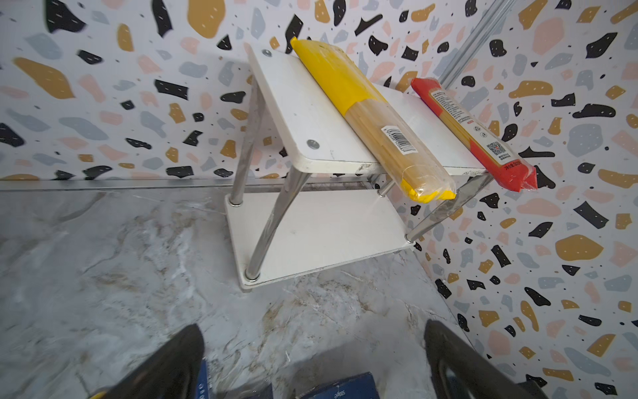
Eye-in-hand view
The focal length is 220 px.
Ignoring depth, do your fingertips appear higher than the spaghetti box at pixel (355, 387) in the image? yes
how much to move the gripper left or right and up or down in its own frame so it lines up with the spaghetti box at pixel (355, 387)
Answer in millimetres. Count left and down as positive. [-65, 313]
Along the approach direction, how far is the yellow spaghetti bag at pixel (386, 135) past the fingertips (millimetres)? 169
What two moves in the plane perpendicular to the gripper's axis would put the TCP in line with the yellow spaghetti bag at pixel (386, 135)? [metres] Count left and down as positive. [-0.072, -0.047]
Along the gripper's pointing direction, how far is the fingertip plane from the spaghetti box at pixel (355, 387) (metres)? 0.136
